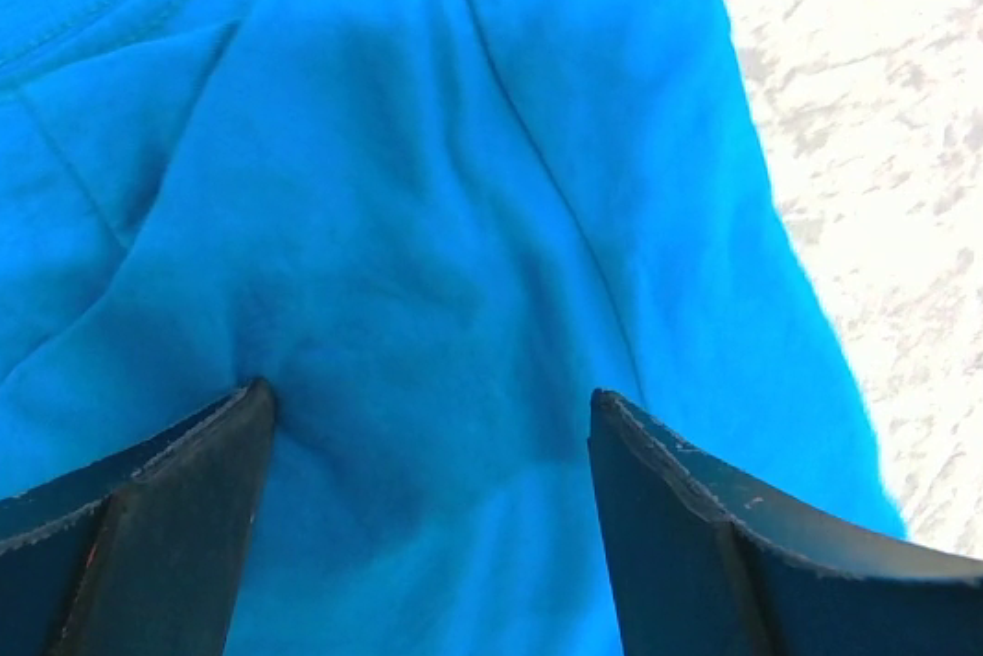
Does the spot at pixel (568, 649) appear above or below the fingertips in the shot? Below
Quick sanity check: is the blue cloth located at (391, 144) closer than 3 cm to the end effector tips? No
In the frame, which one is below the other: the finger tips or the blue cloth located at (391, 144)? The finger tips
